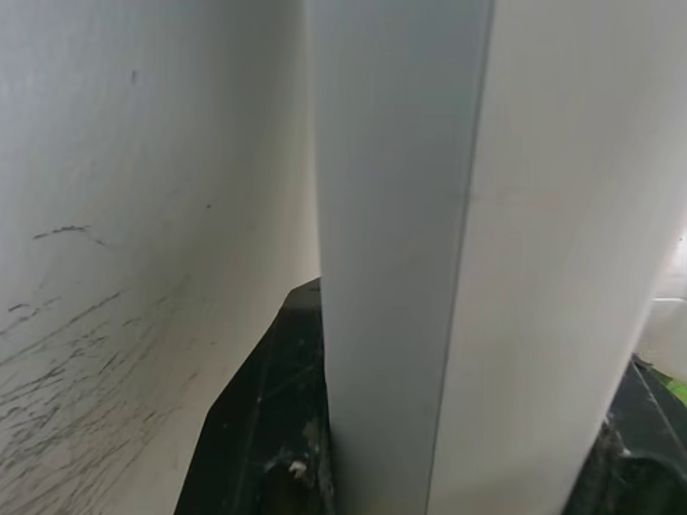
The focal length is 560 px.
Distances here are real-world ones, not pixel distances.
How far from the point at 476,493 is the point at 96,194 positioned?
0.057m

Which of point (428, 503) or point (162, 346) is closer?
point (428, 503)

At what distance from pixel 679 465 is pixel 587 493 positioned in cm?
1.0

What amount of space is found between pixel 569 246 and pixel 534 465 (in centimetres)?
2.5

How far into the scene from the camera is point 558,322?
5.1 centimetres

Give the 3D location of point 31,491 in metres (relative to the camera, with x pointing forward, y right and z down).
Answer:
(0.081, -0.044, 0.033)

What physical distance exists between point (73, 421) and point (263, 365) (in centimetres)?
3.4

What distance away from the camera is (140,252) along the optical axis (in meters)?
0.080

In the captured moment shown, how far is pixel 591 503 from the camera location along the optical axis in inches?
2.33

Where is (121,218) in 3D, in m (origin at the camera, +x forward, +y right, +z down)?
(0.075, -0.029, -0.005)

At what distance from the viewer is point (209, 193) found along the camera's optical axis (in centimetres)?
8.5

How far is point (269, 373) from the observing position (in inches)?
2.61

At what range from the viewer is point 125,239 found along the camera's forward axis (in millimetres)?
77

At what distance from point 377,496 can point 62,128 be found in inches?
2.15

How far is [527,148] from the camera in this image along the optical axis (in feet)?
0.145

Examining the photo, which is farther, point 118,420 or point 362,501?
point 118,420

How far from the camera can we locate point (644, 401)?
0.060m

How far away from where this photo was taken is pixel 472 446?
0.184 ft

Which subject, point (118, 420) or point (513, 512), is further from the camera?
point (118, 420)

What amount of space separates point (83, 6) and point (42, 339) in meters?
0.040

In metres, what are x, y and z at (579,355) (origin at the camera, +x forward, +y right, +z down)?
(0.052, 0.023, 0.009)
